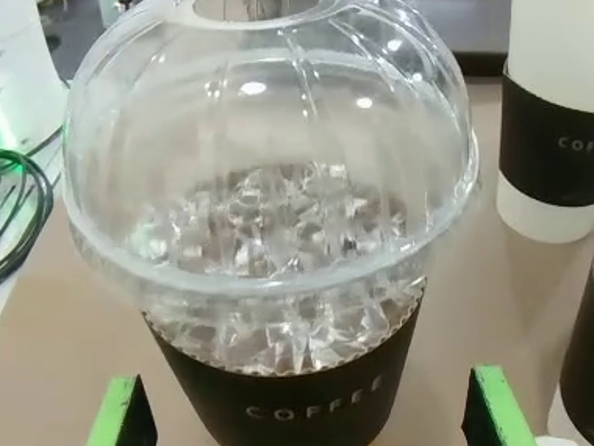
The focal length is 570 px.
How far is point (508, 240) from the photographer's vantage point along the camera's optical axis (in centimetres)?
29.8

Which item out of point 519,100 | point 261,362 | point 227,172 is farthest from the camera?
point 519,100

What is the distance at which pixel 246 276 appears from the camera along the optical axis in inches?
3.48

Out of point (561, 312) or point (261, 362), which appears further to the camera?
point (561, 312)

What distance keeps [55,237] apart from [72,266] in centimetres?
3.3

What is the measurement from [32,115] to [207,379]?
0.638 metres

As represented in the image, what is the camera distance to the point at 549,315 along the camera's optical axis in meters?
0.256

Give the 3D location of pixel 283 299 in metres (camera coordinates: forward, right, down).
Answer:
(0.089, -0.002, 0.012)

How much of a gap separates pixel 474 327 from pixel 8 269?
17.82 inches

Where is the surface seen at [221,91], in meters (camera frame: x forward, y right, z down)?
(0.089, -0.012, -0.021)

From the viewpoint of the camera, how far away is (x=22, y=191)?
1.863 ft

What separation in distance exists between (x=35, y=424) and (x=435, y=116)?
0.231 m

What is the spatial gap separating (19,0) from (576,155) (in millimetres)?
620

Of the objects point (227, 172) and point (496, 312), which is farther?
point (496, 312)

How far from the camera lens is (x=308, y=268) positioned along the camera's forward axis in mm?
88

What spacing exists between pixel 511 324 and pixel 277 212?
20.4 centimetres

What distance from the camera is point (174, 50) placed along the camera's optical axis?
0.304 ft

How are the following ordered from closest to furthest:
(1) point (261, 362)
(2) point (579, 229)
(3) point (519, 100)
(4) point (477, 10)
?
(1) point (261, 362)
(3) point (519, 100)
(2) point (579, 229)
(4) point (477, 10)

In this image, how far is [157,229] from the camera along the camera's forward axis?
0.299 ft

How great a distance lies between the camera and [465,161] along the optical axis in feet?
0.335

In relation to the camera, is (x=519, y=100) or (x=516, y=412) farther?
(x=519, y=100)

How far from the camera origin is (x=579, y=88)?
222 mm

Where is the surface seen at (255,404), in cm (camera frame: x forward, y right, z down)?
(12.5, -1.0, 4.1)
